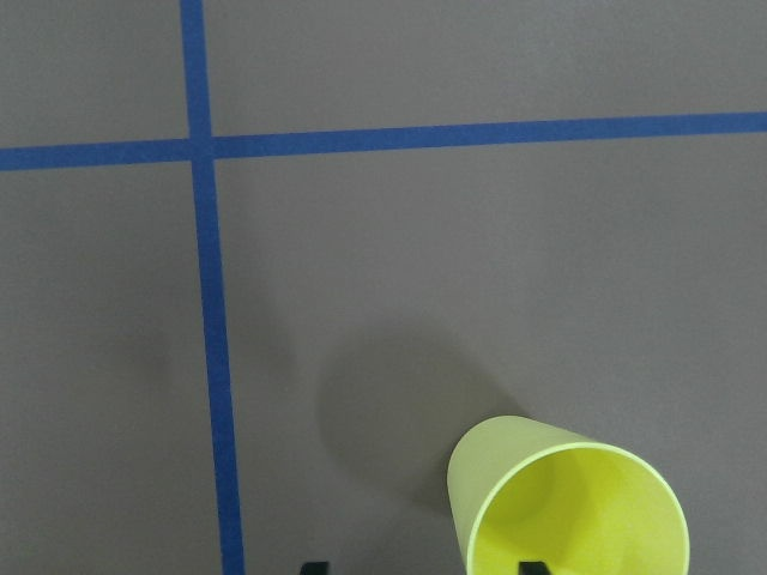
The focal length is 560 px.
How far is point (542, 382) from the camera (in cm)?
26.3
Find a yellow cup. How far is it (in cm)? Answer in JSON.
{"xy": [553, 496], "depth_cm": 24.4}
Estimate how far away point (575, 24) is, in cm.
26.2
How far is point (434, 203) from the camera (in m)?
0.257
